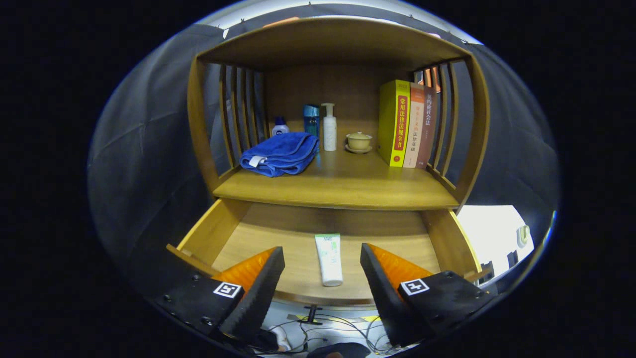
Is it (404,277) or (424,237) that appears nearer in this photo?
(404,277)

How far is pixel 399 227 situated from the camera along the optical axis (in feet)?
1.090

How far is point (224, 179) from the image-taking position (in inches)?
13.44

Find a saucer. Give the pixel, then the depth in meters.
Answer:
(359, 151), 0.495 meters

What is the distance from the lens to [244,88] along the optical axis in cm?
35.5

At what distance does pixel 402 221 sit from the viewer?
353mm

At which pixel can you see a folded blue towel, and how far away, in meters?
[281,154], 0.359 meters

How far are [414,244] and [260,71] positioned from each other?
2.457 feet

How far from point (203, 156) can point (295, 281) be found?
335mm

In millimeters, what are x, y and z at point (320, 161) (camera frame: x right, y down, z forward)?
(7, -55, 442)

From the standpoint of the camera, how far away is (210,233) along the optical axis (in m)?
0.253

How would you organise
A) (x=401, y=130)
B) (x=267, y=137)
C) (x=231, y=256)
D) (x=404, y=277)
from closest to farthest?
1. (x=404, y=277)
2. (x=231, y=256)
3. (x=401, y=130)
4. (x=267, y=137)

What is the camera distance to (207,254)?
0.229 m

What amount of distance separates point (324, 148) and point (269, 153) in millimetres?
238

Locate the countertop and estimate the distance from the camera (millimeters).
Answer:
(343, 186), 309 millimeters

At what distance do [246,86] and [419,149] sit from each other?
1.804 feet

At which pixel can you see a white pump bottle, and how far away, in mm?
[329, 127], 517 mm

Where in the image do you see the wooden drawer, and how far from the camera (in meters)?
[214, 231], 0.267 meters

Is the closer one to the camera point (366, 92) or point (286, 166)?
point (286, 166)

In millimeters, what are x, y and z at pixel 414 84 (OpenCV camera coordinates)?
(230, -266, 263)

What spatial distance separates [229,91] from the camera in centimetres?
32.1

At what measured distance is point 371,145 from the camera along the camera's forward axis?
0.546 meters
